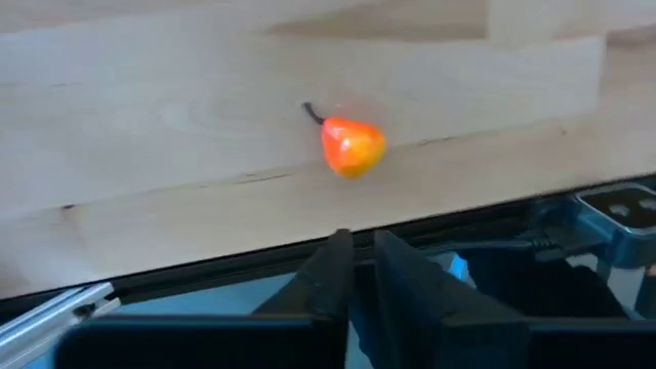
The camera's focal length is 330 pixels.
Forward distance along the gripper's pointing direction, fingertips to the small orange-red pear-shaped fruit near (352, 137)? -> 0.087 meters
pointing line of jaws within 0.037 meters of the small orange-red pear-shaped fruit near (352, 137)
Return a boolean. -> true
